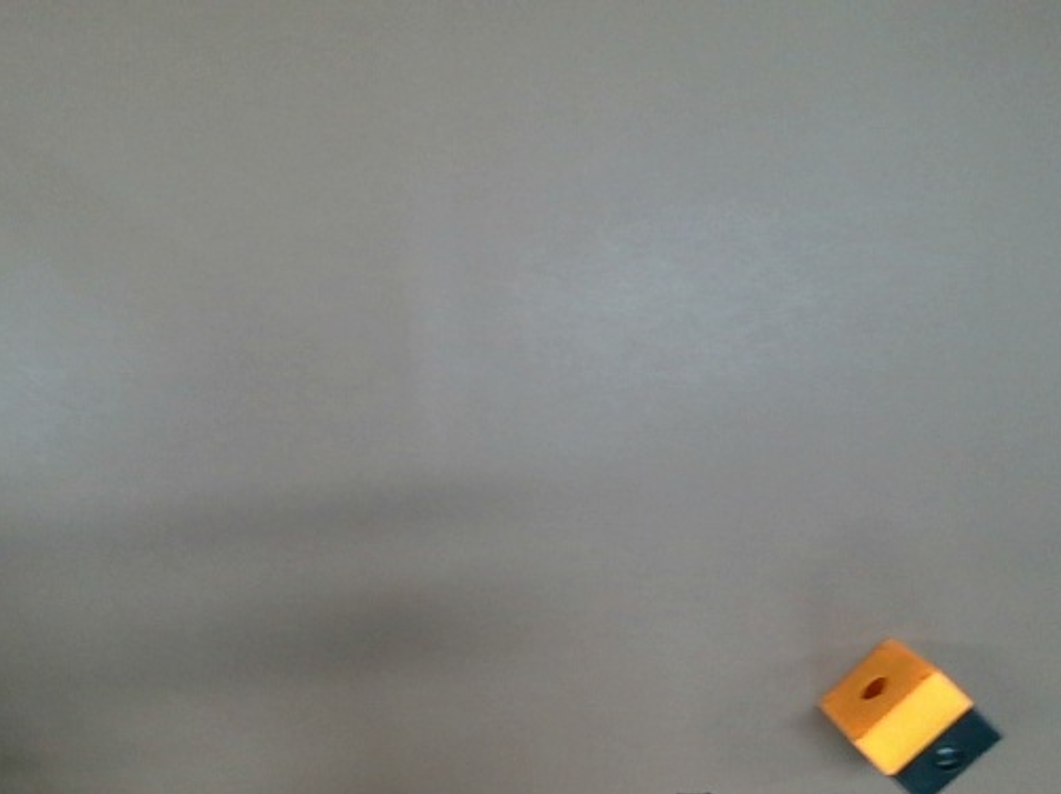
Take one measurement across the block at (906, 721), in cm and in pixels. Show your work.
Real size: about 7.4 cm
Edge pixels: (869, 759), (950, 678)
Size in the image = sqrt((950 - 869)^2 + (759 - 678)^2) = 115 px
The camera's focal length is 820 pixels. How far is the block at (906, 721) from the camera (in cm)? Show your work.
Distance = focal length * real size / size in the image = 820 * 7.4 / 115 = 52.8 cm
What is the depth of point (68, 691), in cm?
64.3
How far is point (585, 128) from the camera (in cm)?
55.8
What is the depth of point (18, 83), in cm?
57.4
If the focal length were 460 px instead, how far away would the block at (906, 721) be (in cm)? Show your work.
Distance = focal length * real size / size in the image = 460 * 7.4 / 115 = 29.6 cm
